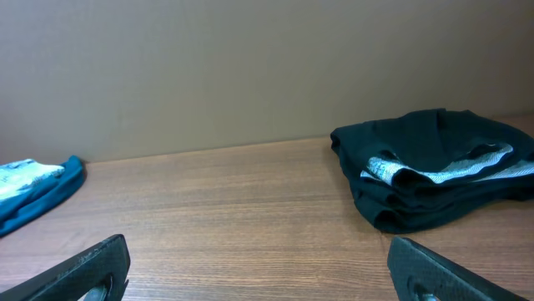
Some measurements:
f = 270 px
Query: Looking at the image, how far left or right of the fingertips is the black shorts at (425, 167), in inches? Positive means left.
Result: -9.0
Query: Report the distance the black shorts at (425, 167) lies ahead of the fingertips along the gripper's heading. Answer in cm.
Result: 26.9
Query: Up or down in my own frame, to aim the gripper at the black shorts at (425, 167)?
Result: down
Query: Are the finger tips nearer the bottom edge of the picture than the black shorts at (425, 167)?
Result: yes
